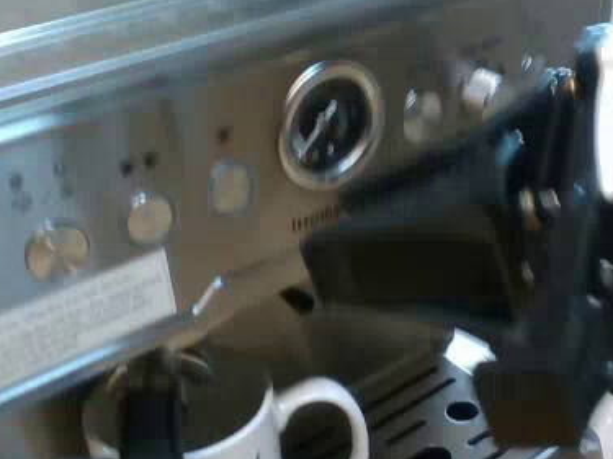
(1) Tell me if the espresso machine located at column 195, row 90 is beyond 0.5 meters from the camera.
Solution: No.
(2) I'd like the distance from the camera to the pressure gauge located at column 331, row 123. In meters, please.
Solution: Approx. 0.351 meters.
(3) which is nearer, point column 107, row 306 or point column 532, row 319
Solution: Point column 532, row 319.
(4) Camera-to-point column 478, row 4 range (meters)?
Solution: Approx. 0.370 meters.
(5) Is point column 353, row 299 more than 0.11 meters from where the picture was taken?
Solution: Yes.
(6) Compute the depth of point column 434, row 102 in camera coordinates. In meters, please.
Solution: Approx. 0.376 meters.
(7) How far from the camera would you say point column 371, row 136 is (meters)?
Solution: Approx. 0.364 meters.
(8) Work out how far point column 232, row 208 is from the camera's viewpoint. In meters, please.
Solution: Approx. 0.338 meters.
